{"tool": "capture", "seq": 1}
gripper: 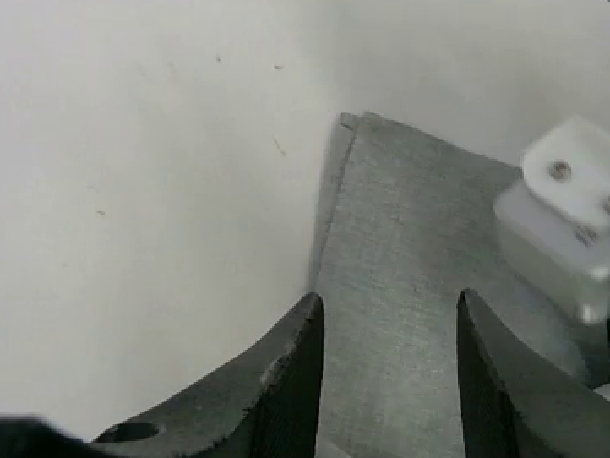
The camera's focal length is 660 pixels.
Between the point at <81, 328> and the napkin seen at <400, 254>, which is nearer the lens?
point at <81, 328>

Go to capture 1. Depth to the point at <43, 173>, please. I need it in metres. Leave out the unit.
0.283

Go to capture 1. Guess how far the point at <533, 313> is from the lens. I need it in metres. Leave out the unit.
0.313

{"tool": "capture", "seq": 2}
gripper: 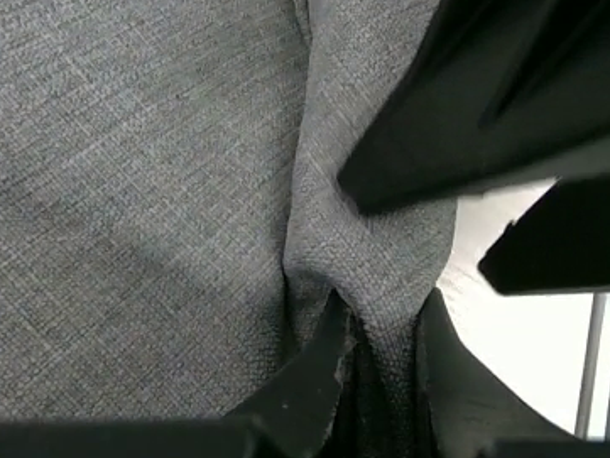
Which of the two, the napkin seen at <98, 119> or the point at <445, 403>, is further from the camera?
napkin seen at <98, 119>

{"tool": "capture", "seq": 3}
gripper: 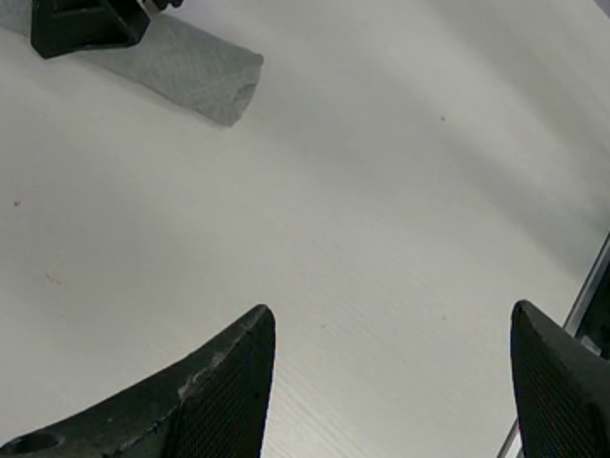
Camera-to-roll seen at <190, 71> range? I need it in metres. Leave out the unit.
0.452

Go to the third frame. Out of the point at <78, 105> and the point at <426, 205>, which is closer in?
point at <78, 105>

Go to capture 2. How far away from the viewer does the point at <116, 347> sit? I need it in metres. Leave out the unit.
0.132

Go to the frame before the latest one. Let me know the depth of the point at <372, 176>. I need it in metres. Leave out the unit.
0.126

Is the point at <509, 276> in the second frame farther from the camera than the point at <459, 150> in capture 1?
No.

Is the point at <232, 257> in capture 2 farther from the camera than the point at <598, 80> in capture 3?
No.

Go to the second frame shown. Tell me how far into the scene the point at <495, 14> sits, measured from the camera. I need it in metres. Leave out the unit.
0.113

